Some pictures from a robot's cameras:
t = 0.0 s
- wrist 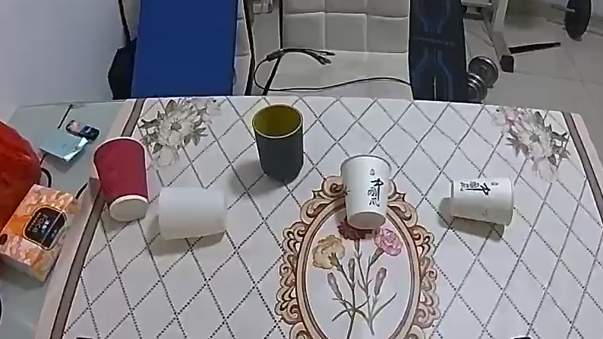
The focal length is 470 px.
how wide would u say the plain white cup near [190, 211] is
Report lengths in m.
I'd estimate 0.098 metres.
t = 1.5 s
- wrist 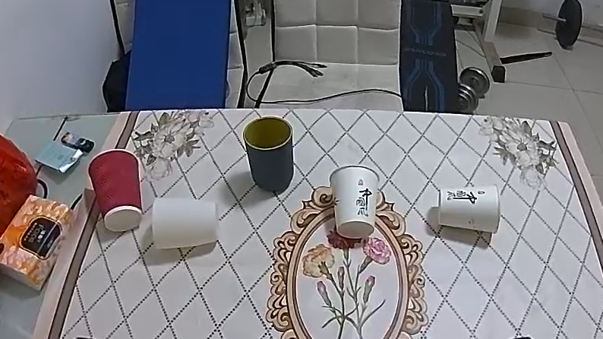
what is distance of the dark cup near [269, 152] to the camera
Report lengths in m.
I'd say 0.649 metres.
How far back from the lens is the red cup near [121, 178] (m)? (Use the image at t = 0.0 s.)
0.643 metres, roughly.
